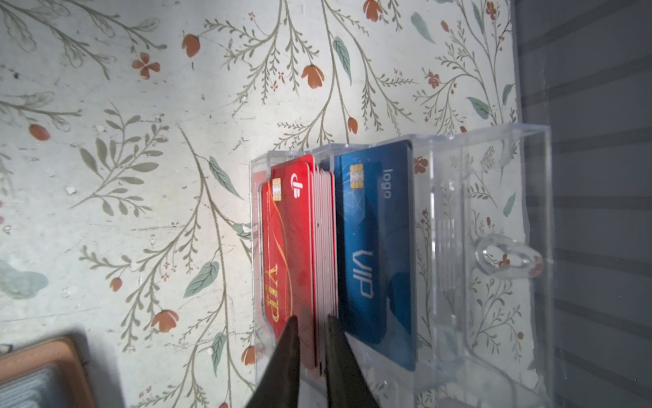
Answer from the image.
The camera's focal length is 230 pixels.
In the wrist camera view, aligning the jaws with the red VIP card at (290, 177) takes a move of 0.009 m left and 0.047 m up.
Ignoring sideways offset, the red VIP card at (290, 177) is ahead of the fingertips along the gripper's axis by 0.039 m.
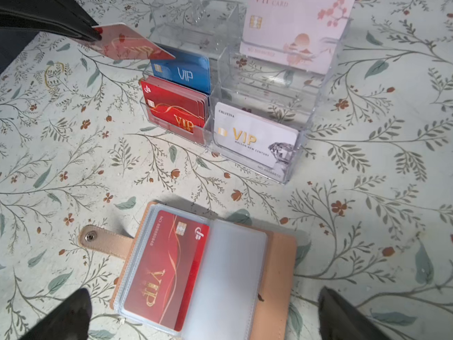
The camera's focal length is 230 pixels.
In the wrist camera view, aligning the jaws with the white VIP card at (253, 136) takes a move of 0.050 m right and 0.013 m up.
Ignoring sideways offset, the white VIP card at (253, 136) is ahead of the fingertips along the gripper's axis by 0.156 m.
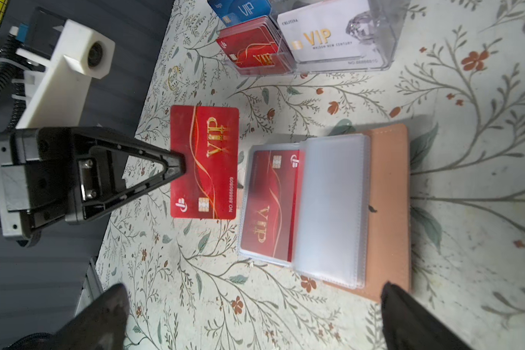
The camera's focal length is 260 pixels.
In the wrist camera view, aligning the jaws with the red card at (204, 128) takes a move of 0.037 m left and 0.013 m up.
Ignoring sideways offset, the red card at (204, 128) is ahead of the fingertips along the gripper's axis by 0.126 m.
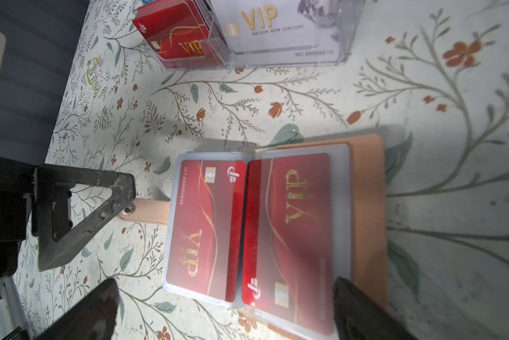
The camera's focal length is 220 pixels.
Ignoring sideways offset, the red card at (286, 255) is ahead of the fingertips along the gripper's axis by 0.025 m.
